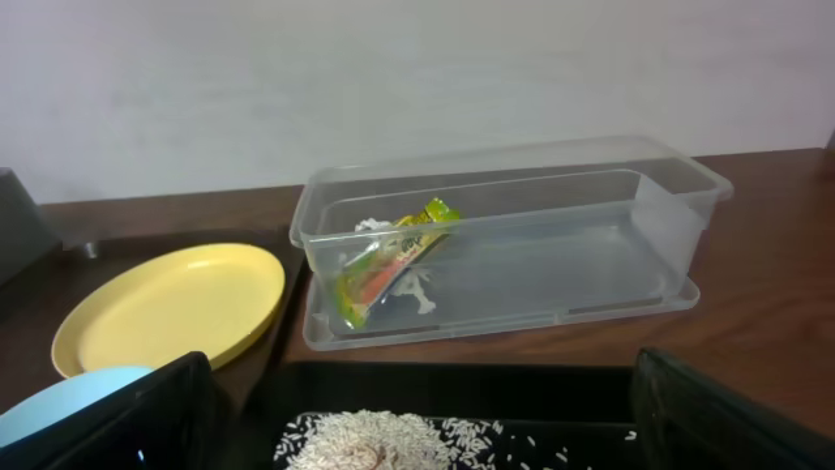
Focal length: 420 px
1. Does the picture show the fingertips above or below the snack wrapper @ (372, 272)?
below
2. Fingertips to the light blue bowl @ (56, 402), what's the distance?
0.278 metres
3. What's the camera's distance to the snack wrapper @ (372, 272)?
0.334 metres
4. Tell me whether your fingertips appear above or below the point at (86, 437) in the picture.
above
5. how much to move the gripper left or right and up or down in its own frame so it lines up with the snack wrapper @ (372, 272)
left: 0.034 metres, down: 0.095 metres
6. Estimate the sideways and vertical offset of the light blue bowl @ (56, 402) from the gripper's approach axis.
left: 0.218 metres, down: 0.129 metres
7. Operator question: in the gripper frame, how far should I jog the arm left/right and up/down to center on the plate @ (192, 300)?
left: 0.211 metres, down: 0.152 metres
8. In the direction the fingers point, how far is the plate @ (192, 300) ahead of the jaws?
0.263 metres
